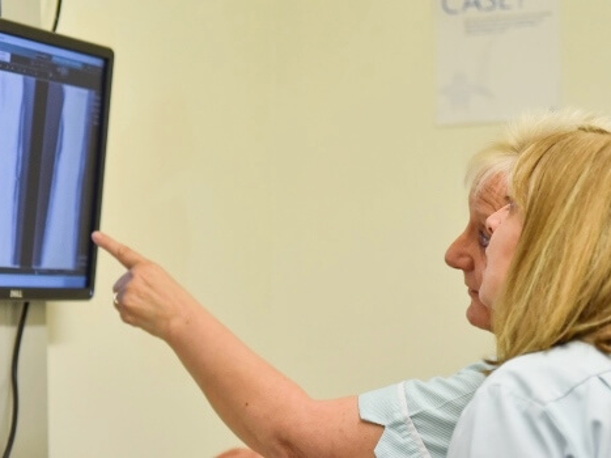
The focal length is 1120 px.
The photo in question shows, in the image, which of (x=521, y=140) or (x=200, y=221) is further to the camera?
(x=200, y=221)

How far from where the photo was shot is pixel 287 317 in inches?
100

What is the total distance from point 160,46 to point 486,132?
756mm

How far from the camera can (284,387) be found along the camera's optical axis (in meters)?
1.53

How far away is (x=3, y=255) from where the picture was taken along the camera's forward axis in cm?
161

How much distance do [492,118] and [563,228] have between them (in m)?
1.26

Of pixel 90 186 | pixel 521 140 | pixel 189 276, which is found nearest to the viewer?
pixel 521 140

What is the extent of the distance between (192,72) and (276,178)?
0.43 meters

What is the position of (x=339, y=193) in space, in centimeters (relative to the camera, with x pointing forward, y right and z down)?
(252, 8, -8)

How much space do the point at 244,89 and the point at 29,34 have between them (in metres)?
0.88

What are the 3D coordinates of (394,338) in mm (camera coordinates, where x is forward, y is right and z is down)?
(2474, 197, 242)

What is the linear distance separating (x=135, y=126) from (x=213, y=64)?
360mm

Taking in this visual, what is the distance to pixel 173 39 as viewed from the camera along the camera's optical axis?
7.01 ft

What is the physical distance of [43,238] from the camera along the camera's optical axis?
1.67m

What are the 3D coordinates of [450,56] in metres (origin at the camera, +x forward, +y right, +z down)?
(2.45, 0.32, -0.38)

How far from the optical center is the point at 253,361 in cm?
158

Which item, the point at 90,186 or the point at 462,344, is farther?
the point at 462,344

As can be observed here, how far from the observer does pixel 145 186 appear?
2022 mm

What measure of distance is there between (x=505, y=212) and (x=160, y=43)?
3.16 ft

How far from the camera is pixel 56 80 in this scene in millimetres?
1659

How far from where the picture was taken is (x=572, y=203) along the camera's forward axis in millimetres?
1195

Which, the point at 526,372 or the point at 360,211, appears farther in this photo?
the point at 360,211

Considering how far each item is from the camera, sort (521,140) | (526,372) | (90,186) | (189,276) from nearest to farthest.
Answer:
(526,372) < (521,140) < (90,186) < (189,276)
